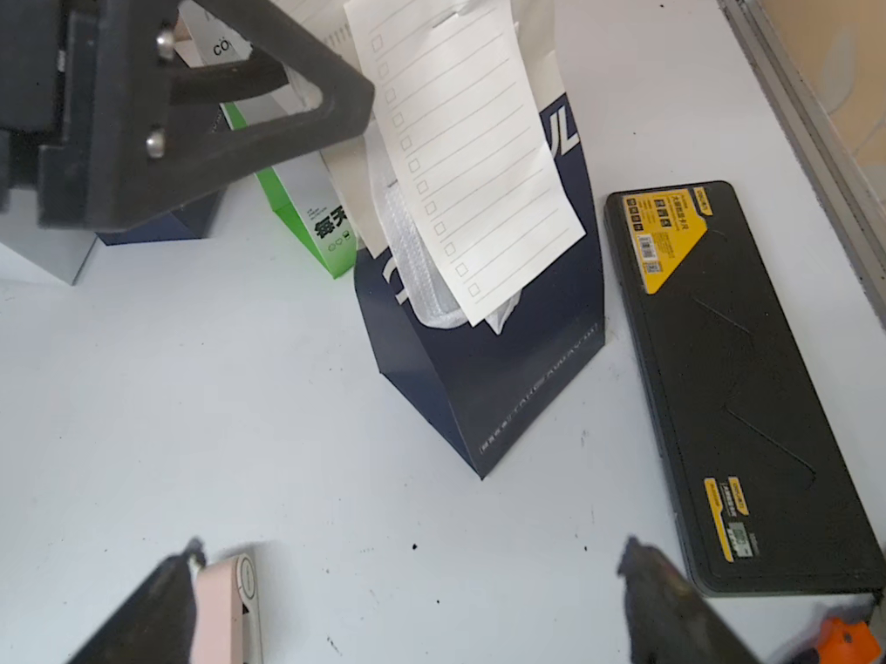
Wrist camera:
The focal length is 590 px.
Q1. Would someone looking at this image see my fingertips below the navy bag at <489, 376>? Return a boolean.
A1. True.

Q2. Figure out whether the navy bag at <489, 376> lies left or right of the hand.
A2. Right.

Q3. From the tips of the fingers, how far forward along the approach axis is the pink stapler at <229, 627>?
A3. About 135 millimetres.

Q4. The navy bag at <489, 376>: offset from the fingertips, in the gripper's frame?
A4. Right by 47 millimetres, then down by 106 millimetres, then forward by 193 millimetres.

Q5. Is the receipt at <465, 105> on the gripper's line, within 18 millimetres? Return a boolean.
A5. False

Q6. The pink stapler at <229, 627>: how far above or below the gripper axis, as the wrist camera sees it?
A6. Down by 220 millimetres.

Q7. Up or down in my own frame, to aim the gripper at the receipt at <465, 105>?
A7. Up.

